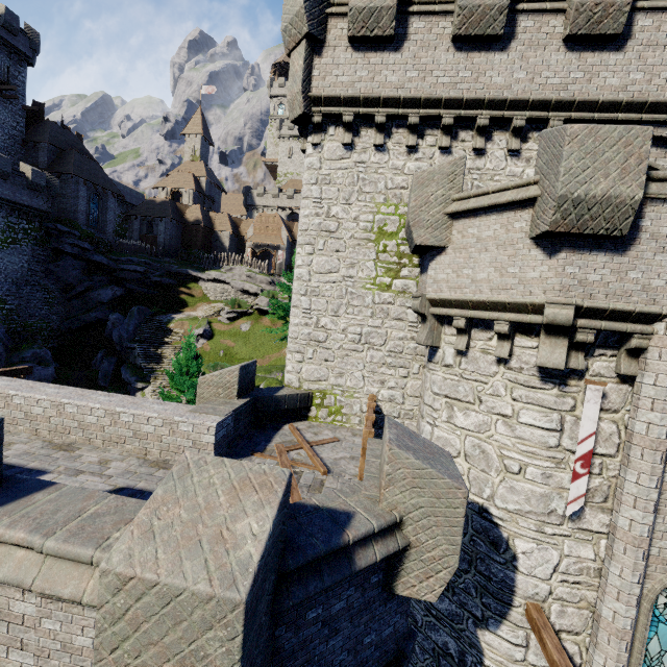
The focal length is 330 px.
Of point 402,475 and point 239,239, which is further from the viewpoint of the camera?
point 239,239

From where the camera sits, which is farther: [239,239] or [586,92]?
[239,239]

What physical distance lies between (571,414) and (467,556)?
4369 millimetres

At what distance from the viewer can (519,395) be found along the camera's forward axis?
746 centimetres

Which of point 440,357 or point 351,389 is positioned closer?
point 440,357

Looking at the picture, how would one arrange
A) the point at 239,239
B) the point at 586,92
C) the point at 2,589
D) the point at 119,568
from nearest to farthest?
the point at 119,568
the point at 2,589
the point at 586,92
the point at 239,239

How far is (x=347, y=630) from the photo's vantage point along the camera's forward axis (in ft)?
15.2

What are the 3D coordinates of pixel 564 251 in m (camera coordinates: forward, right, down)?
(6.44, 4.46, -1.58)

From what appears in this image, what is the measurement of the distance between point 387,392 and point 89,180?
42369mm

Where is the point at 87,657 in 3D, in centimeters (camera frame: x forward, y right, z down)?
(372, -275, 361)

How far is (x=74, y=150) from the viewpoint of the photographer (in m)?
36.6

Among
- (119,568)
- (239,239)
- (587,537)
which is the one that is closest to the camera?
(119,568)

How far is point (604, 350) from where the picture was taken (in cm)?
689

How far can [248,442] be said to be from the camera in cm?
920

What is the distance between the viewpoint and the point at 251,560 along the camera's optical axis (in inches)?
116

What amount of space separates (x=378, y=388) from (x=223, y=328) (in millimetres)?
28442

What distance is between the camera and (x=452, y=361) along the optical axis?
8.81 metres

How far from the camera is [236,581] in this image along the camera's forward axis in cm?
280

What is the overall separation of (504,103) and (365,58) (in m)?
4.34

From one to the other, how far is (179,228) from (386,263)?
47.1 meters

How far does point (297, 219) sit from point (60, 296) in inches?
1673

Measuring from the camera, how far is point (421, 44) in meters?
9.82

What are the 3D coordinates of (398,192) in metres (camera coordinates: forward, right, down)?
(10.53, 2.06, -4.46)
